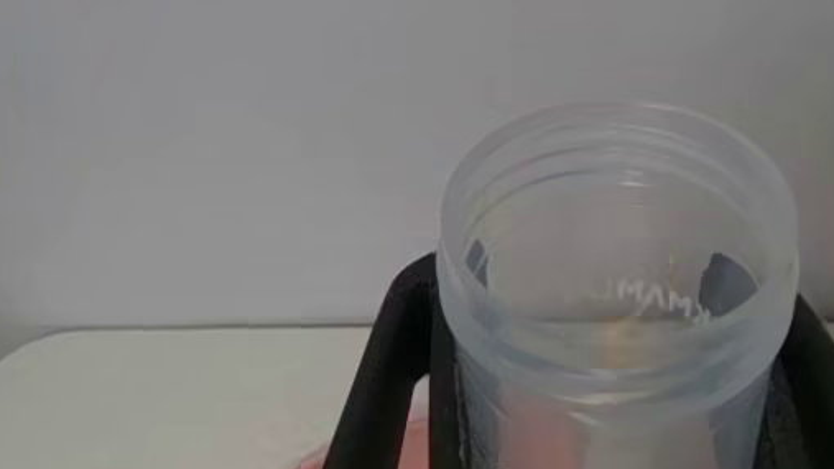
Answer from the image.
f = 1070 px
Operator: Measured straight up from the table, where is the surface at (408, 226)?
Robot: approx. 4.7 cm
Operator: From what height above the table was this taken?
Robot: approx. 27.0 cm
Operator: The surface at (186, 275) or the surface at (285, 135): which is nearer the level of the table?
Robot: the surface at (186, 275)
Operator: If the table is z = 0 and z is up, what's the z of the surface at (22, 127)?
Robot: approx. 9.1 cm
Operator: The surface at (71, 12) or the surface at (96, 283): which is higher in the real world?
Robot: the surface at (71, 12)
